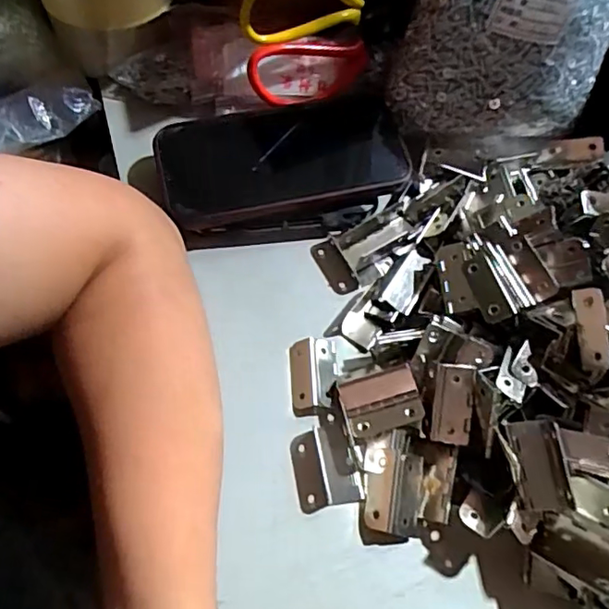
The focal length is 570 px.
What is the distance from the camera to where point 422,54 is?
37.2 cm

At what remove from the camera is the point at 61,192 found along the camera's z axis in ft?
0.839

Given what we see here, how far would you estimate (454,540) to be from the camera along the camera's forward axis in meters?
0.314

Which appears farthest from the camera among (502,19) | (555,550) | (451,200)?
(451,200)

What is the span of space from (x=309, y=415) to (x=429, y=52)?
242 mm

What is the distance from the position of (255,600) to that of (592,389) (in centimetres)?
19.7

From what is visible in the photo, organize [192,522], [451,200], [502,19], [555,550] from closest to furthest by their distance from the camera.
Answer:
[192,522] < [555,550] < [502,19] < [451,200]

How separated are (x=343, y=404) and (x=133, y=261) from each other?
14.3 centimetres

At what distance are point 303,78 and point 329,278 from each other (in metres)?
0.148

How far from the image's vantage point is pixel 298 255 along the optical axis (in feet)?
1.225

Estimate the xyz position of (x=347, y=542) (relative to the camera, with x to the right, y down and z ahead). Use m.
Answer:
(0.021, 0.124, 0.306)

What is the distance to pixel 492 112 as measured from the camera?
0.385m

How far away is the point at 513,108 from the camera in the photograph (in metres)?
0.383

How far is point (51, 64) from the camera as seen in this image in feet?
1.319

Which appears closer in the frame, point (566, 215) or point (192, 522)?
point (192, 522)

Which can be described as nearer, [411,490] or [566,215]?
[411,490]

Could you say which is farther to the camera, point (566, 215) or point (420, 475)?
point (566, 215)

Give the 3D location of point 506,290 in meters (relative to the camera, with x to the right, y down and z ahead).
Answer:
(0.110, -0.008, 0.325)

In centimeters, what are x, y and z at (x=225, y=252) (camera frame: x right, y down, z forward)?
(-5.3, -3.4, 36.8)

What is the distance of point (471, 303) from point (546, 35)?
16.4 centimetres

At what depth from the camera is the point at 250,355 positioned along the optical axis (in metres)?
0.345

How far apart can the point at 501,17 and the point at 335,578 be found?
0.323 metres

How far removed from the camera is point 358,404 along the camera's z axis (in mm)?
326
